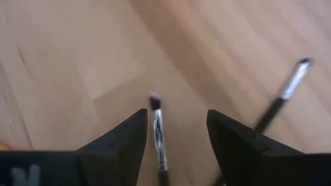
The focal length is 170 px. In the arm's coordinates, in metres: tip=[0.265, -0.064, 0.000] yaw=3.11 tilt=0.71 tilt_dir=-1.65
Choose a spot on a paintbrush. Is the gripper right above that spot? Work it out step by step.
Paintbrush: at (159, 134)
Where the gripper would land: (178, 125)
Gap right in the picture ≈ -0.014 m
Gap up in the picture ≈ -0.006 m
Picture right, in the arm's axes = (cos(yaw), sin(yaw)) = (cos(3.11), sin(3.11)) = (-1.000, 0.032)
Picture up, in the arm's axes = (-sin(yaw), cos(yaw)) = (-0.032, -1.000)
Move = gap right × picture right + gap up × picture up = -0.014 × (-1.000, 0.032) + (-0.006) × (-0.032, -1.000) = (0.014, 0.006) m
Target = tip + move = (0.265, -0.064) + (0.014, 0.006) = (0.279, -0.058) m
Distance to move = √(0.014² + 0.006²) = 0.015 m
Lined up (within 0.02 m)? 0.015 < 0.02, so yes
